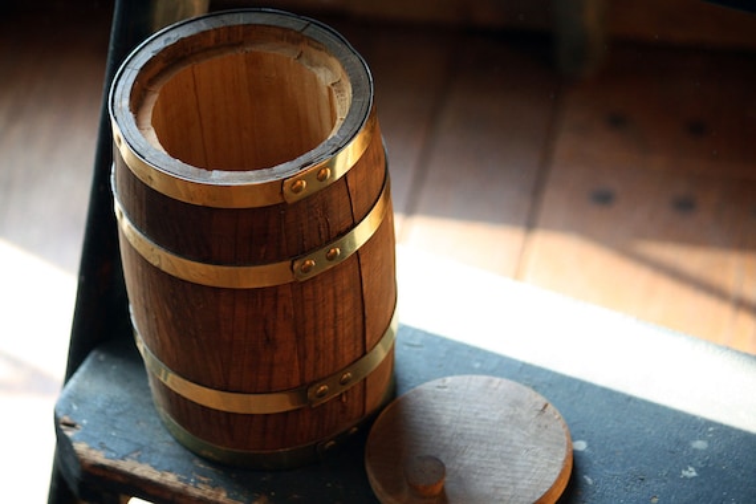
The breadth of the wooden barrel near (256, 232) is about 0.183 m.
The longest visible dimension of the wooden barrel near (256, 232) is 0.307 m.
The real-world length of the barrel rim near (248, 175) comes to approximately 0.172 m.
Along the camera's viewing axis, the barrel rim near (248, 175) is 1.077 m out.
